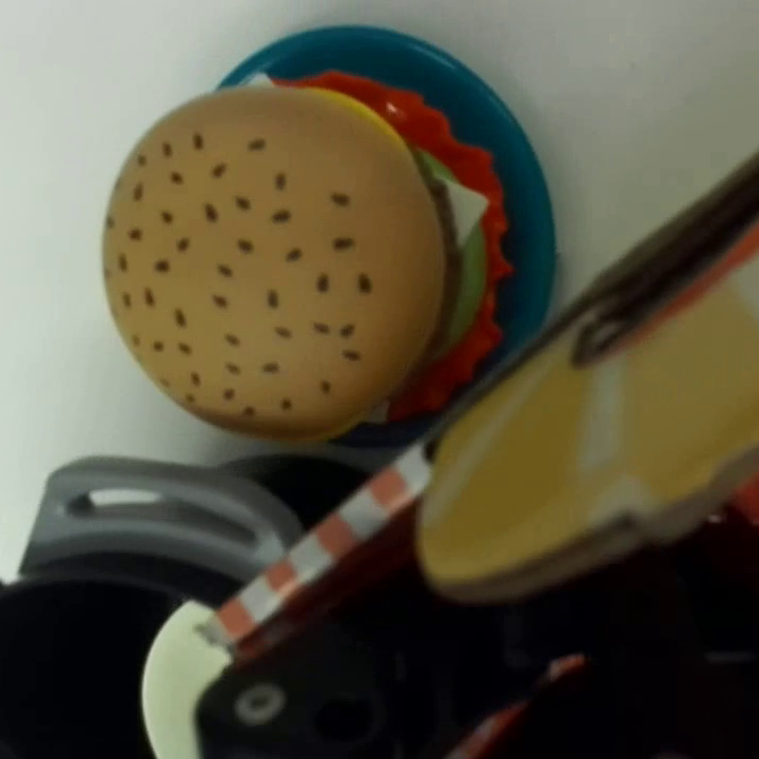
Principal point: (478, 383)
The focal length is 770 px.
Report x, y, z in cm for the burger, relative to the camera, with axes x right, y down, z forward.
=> [-2.8, -1.9, 12.7]
